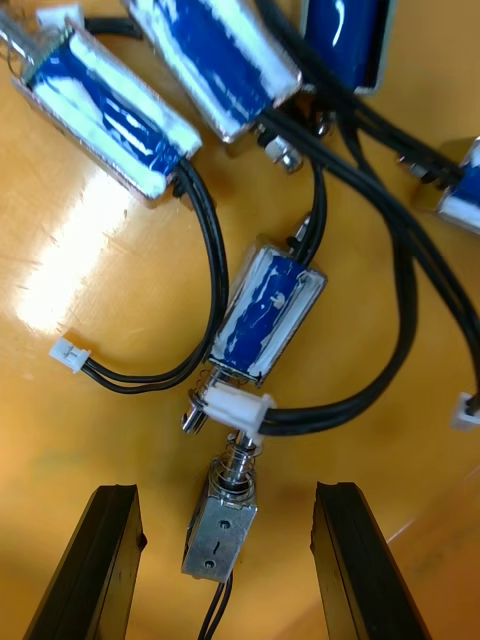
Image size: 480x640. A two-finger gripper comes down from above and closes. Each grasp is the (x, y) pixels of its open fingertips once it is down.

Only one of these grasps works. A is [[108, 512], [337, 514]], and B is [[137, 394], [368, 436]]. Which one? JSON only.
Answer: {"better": "A", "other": "misses"}

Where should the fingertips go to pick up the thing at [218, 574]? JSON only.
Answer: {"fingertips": [[155, 505], [280, 534]]}

